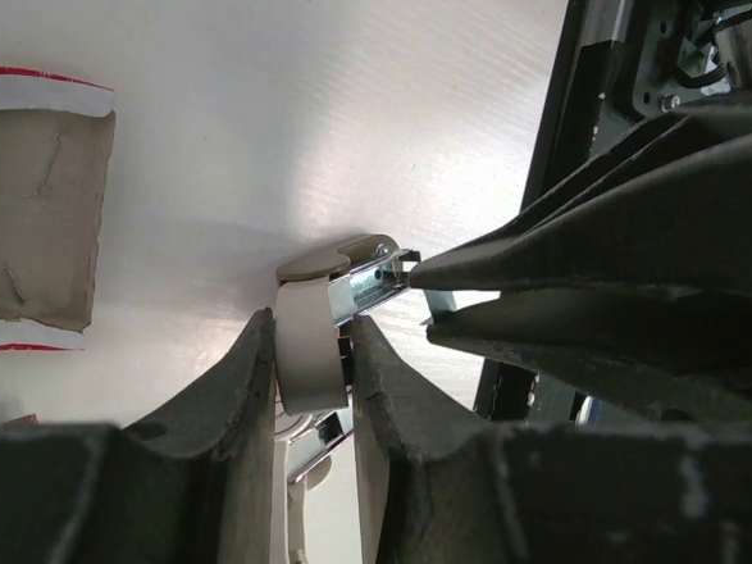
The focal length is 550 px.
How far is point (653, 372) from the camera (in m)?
0.096
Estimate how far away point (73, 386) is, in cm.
17.5
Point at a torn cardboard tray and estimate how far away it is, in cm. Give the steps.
Pixel: (37, 116)
Edge pixels: (6, 349), (41, 72)
Size in pixels = sqrt((41 - 6)**2 + (349 - 72)**2) = 279 px
Physical size ~ 7.8 cm
Depth = focal length * physical size / size in pixels = 550 * 7.8 / 279 = 15.4 cm
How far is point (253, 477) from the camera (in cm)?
9.0
